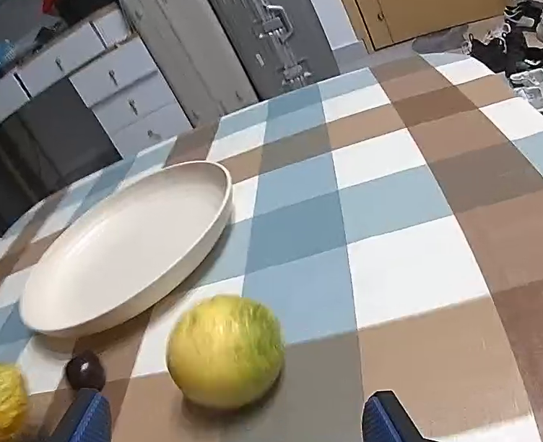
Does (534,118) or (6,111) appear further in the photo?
(6,111)

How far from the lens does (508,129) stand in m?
0.303

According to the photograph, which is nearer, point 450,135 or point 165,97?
point 450,135

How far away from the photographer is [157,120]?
6.283 ft

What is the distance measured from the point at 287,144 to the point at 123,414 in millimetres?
292

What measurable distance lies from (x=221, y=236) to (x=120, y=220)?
0.482 feet

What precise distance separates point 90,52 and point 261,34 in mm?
728

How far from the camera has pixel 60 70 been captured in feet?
5.667

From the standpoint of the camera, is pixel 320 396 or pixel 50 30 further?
pixel 50 30

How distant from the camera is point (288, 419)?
0.595 feet

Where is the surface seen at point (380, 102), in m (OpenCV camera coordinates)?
(0.109, -0.121, 0.427)

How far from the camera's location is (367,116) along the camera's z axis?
0.413 meters

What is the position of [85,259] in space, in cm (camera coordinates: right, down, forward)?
(-17.3, 3.2, 38.8)

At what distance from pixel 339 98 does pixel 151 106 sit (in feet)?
5.132

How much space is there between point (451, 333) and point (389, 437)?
0.109 m

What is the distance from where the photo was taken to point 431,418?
0.509 feet

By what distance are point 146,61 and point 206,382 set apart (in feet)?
5.992

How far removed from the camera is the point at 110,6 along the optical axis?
1645mm

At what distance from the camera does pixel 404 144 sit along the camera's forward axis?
341 mm

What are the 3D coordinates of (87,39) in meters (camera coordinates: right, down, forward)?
(-0.762, -0.805, 1.675)

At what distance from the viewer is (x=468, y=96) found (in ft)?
1.219

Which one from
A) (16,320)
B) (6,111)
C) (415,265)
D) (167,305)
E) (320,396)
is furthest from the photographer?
(6,111)

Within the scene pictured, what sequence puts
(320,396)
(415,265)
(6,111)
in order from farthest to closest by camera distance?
1. (6,111)
2. (415,265)
3. (320,396)
